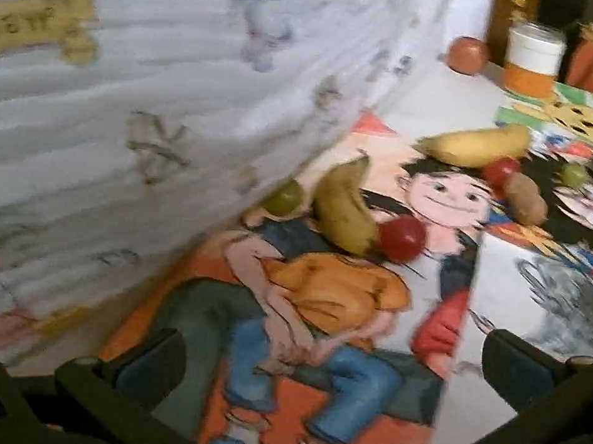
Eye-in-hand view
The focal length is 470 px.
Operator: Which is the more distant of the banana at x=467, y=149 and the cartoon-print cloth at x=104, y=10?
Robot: The banana
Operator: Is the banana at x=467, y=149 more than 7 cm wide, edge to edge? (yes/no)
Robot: No
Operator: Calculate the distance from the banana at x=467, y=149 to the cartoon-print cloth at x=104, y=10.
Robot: 0.336 m
